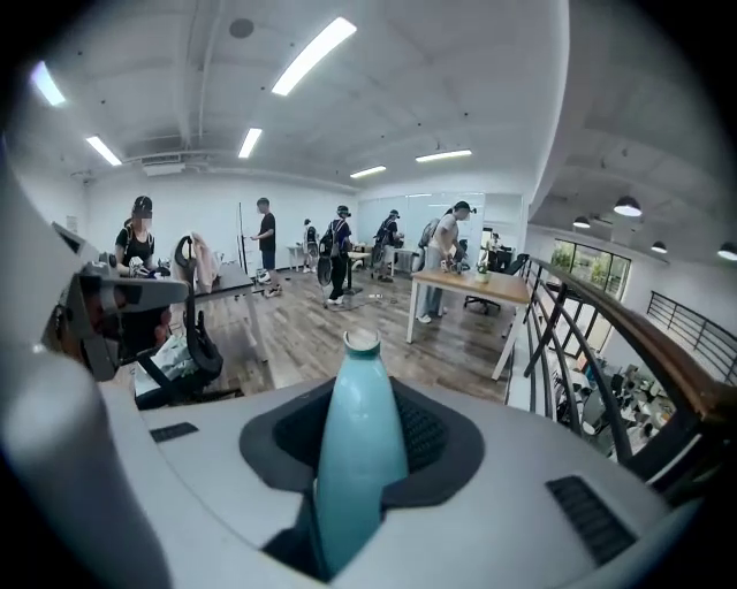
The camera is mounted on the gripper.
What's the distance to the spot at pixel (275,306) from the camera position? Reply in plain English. It's roughly 2.67 metres from the lens.
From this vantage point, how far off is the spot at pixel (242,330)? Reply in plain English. I'd say 1.91 metres.
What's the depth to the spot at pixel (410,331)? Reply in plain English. About 1.78 metres from the camera.
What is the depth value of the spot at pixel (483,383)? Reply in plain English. 1.22 metres or so.
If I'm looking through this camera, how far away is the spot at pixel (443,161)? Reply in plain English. 3.83 metres.
